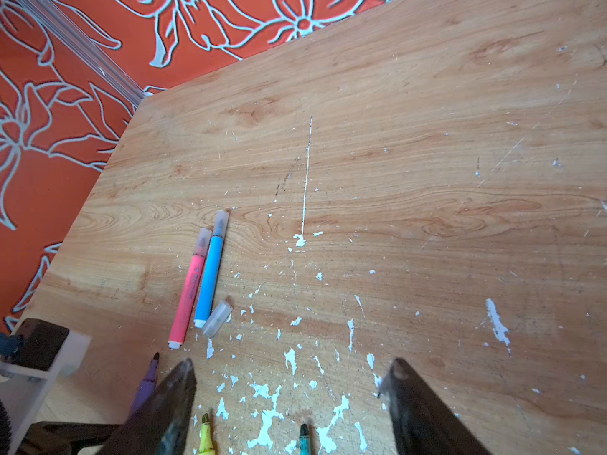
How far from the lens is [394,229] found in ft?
0.86

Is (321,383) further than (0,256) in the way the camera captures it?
No

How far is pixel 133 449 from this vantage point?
0.200 feet

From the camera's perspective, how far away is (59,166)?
1.947ft

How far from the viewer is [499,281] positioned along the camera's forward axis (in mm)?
210

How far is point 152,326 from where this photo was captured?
1.140 ft

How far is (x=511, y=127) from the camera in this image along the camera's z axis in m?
0.25

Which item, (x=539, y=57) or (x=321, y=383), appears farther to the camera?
(x=539, y=57)

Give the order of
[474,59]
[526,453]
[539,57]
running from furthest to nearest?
[474,59] > [539,57] > [526,453]

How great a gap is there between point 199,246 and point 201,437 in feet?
0.61

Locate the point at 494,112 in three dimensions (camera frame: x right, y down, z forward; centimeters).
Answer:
(17.7, -10.1, 26.5)

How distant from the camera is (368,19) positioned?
413 mm

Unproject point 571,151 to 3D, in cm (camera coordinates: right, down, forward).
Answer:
(20.7, -5.6, 22.4)

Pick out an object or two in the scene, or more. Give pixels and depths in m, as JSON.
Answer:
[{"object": "loose pen cap", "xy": [217, 318], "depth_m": 0.297}, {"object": "pink pen", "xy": [188, 291], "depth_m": 0.329}]

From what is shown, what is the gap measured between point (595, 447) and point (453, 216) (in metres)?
0.15

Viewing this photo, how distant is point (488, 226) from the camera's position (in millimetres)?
228

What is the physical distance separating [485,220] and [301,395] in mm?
199

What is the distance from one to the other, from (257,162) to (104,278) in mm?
305
